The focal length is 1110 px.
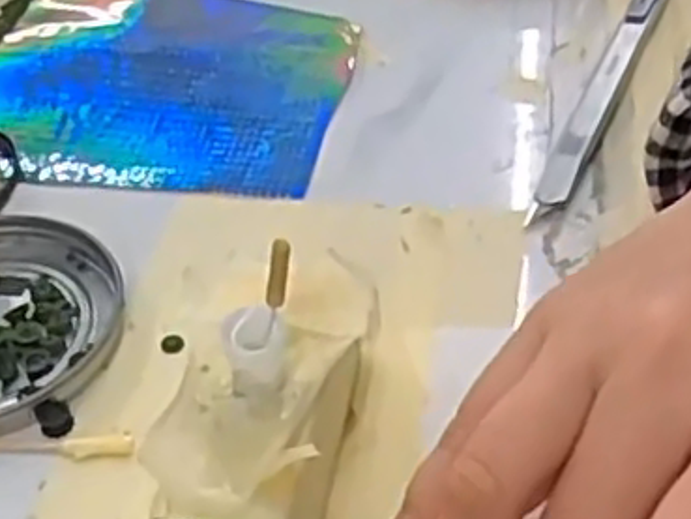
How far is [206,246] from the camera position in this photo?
13.15 inches

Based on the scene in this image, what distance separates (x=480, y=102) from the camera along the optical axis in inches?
15.29

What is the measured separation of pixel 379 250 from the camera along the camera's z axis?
13.07 inches

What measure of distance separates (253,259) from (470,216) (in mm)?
82

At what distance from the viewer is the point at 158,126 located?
382mm

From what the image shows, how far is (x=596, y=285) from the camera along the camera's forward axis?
0.226 metres

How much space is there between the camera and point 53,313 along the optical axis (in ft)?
1.050

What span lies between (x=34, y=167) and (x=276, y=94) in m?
0.085

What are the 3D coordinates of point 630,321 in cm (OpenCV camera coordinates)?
(5.3, 1.2, 20.6)

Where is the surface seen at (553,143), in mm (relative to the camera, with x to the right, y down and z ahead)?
(68, -38, 363)

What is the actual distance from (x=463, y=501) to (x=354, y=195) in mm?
165

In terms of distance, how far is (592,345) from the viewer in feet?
0.687

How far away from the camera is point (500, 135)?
37.0 cm

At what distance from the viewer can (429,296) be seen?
1.041 feet

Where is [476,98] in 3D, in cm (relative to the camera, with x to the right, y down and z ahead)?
(4.6, -5.6, 39.0)
